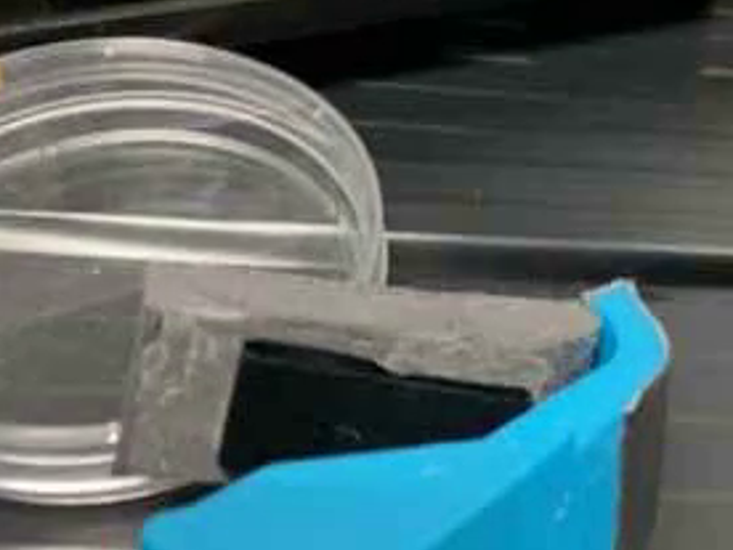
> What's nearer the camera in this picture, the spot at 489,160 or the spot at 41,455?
The spot at 41,455.
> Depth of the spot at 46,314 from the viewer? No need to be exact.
~23 centimeters.
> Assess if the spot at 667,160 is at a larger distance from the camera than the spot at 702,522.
Yep.
